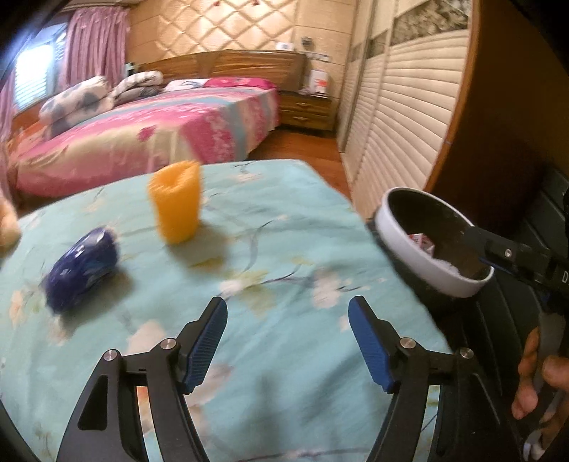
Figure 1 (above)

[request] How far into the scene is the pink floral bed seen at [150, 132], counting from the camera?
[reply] about 20.6 inches
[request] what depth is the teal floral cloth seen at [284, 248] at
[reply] about 10.0 inches
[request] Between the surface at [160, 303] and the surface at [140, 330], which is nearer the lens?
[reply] the surface at [140, 330]
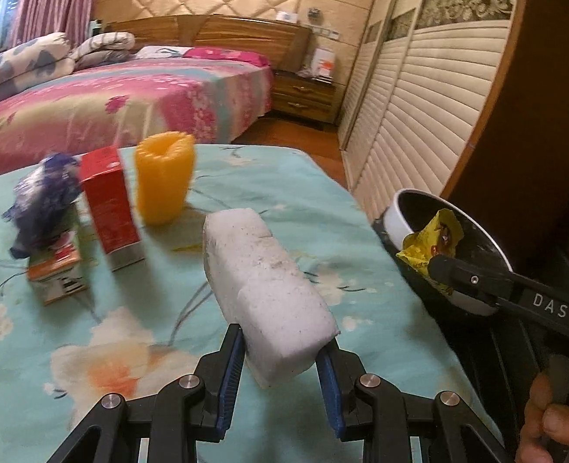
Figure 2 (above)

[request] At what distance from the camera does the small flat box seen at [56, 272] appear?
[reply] about 5.3 inches
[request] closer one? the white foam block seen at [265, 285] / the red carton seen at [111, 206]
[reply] the white foam block
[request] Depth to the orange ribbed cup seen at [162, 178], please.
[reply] about 7.5 inches
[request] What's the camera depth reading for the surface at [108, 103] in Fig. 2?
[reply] about 21.3 inches
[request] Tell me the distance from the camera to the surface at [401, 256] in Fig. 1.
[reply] about 9.0 inches
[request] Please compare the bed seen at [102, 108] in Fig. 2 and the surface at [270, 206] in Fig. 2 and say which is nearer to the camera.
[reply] the surface at [270, 206] in Fig. 2
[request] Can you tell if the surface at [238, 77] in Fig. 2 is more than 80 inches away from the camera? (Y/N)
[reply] N
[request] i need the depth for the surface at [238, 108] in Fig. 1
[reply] about 35.5 inches
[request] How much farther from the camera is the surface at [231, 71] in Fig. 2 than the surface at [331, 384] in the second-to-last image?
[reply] 37.4 inches
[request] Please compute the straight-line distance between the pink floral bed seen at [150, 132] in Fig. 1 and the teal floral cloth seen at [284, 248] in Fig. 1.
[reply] about 23.4 inches
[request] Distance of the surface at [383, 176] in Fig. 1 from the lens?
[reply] about 29.3 inches
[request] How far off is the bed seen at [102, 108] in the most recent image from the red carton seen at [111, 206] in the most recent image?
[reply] about 24.0 inches
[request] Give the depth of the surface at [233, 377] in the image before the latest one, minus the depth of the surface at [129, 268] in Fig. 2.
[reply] -1.7 inches
